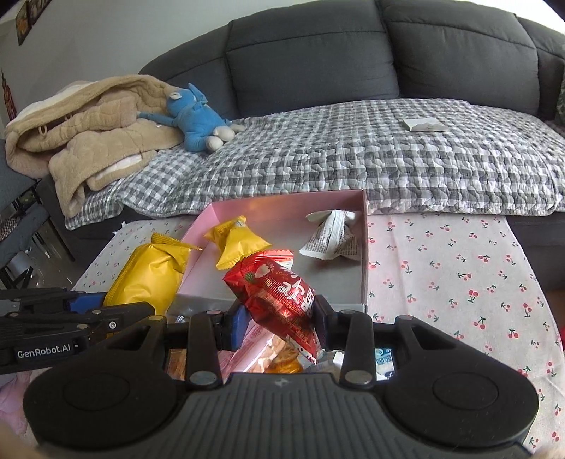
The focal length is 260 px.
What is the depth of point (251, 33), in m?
0.725
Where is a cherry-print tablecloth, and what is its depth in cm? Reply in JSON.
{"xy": [459, 282], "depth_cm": 24.1}
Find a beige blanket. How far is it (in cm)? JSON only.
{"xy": [88, 127], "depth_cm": 67.2}
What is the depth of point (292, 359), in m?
0.204
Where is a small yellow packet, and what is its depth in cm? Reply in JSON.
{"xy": [235, 242], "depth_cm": 31.9}
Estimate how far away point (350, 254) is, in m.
0.305
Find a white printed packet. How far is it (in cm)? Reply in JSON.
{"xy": [332, 238], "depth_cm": 29.9}
